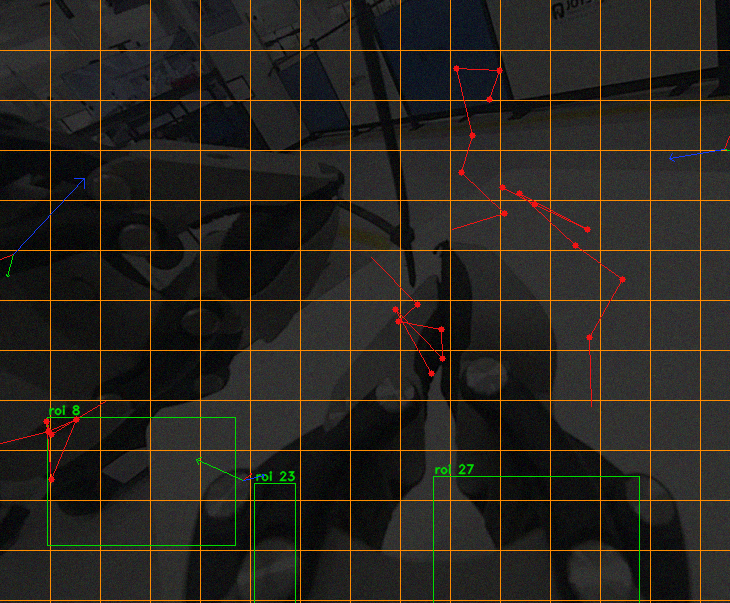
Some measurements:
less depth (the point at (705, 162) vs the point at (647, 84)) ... point at (705, 162)
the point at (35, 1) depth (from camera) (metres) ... 4.72
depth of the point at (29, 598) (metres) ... 1.63
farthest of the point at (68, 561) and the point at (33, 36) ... point at (33, 36)
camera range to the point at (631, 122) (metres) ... 1.91
